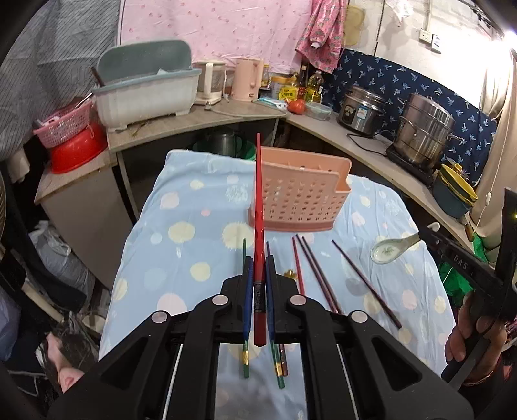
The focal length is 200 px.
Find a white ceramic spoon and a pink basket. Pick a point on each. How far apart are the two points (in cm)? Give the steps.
White ceramic spoon: pixel (386, 251), depth ≈ 24.8 cm
Pink basket: pixel (306, 188), depth ≈ 33.2 cm
Gap across the image ≈ 14.8 cm
Depth gap = 33.2 - 24.8 = 8.4 cm
Total distance = √(gap across the image² + depth gap²) = √(14.8² + 8.4²) = 17.0 cm
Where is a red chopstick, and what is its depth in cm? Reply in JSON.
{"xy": [259, 336], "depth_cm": 9.3}
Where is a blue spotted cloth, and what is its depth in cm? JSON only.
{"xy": [184, 245], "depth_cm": 33.4}
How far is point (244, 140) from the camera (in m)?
0.981
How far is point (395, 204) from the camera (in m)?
0.506
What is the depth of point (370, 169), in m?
0.714
